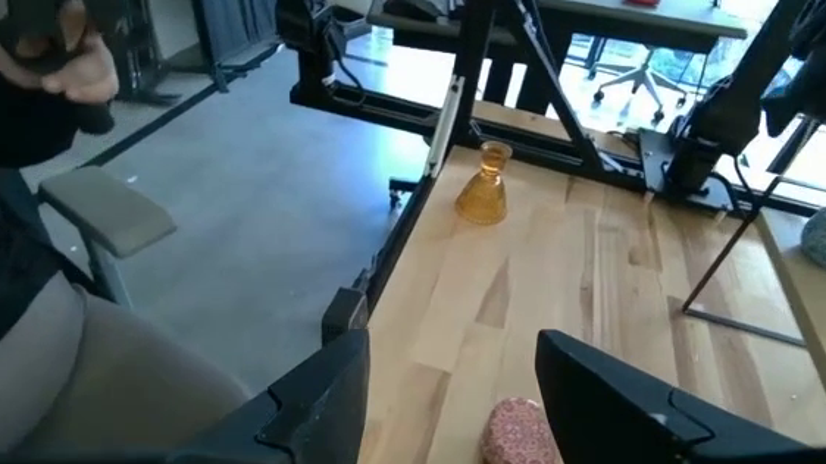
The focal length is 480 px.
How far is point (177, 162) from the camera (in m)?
2.173
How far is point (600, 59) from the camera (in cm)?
348.6
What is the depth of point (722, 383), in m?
0.480
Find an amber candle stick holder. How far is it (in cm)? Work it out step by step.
Location: (481, 200)
Endpoints: (479, 224), (487, 142)
Span in the image = sqrt((487 - 479)^2 + (224 - 142)^2) = 82 px
Real span ≈ 10.4 cm
Distance = focal length * real span / span in the image = 480 * 10.4 / 82 = 60.9 cm
